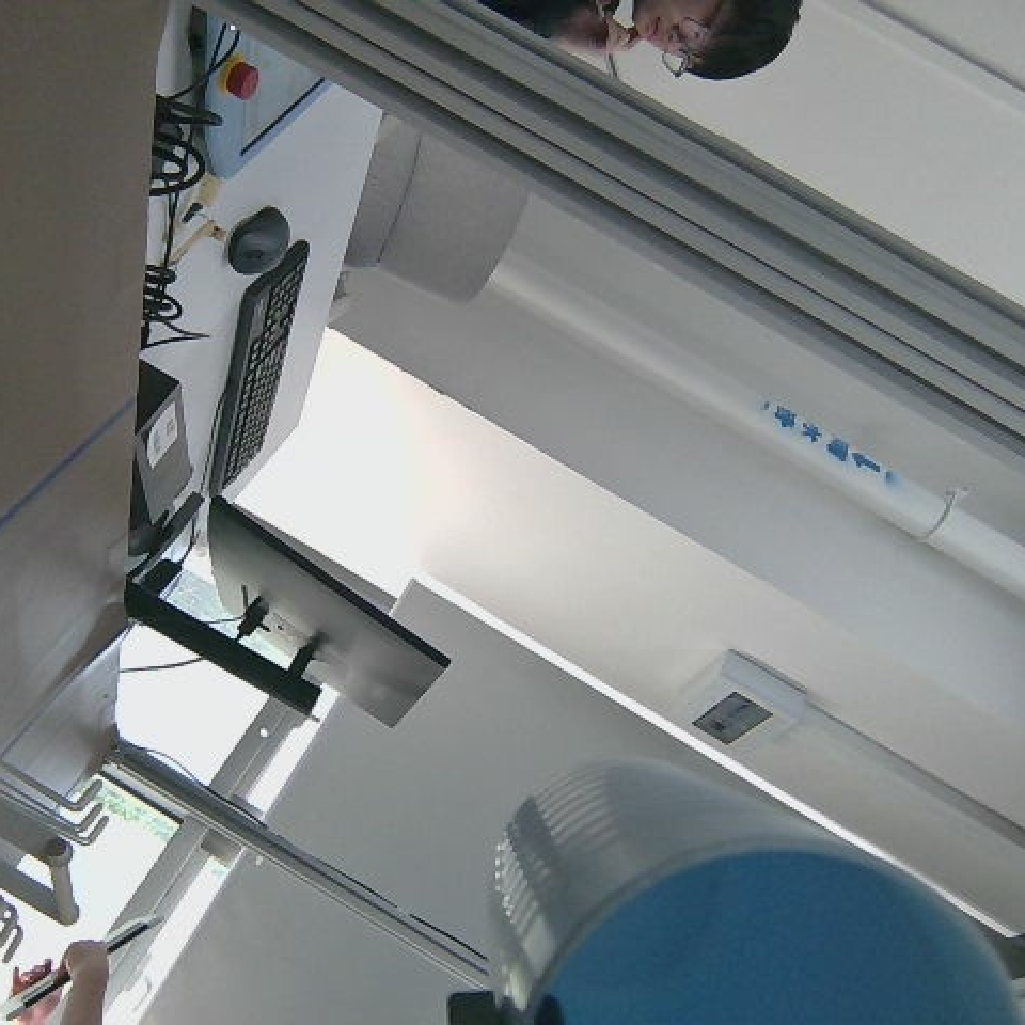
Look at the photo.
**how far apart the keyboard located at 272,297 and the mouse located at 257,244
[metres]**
0.159 metres

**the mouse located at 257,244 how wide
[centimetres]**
8.4 centimetres

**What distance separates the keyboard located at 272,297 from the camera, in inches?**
49.8 inches

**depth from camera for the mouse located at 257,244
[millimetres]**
1107 millimetres

